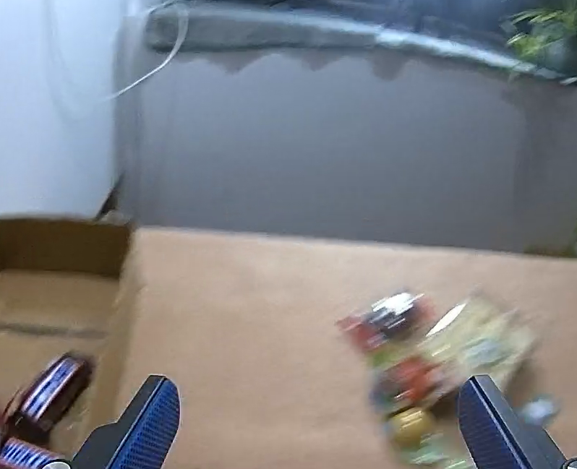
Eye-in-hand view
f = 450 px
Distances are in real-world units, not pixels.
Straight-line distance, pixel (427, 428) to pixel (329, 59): 66 cm.
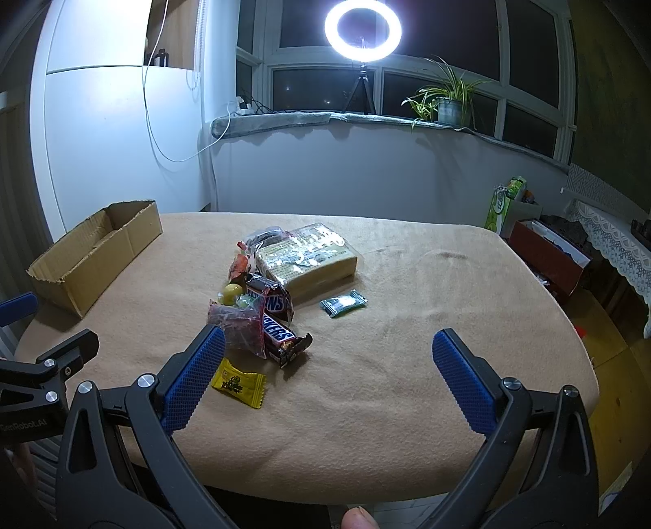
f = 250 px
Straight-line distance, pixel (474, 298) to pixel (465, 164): 70 cm.
